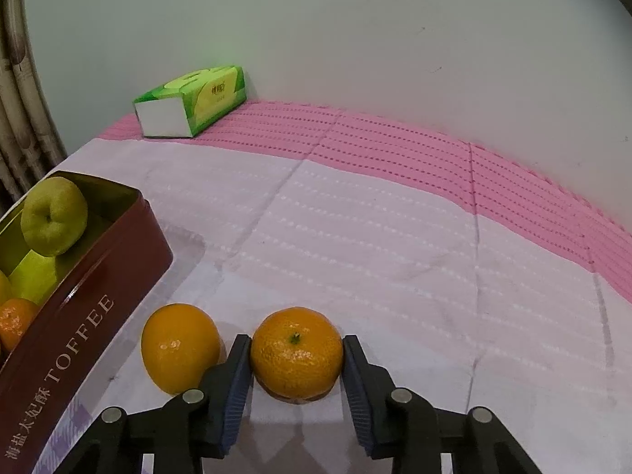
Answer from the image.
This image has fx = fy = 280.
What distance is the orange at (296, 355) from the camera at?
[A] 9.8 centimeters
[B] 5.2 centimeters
A
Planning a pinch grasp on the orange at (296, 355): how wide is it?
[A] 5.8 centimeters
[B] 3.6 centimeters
B
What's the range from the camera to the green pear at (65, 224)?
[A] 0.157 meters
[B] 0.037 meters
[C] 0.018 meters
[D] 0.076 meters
A
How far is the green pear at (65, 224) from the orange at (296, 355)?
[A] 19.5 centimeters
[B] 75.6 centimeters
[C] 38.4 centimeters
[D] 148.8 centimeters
A
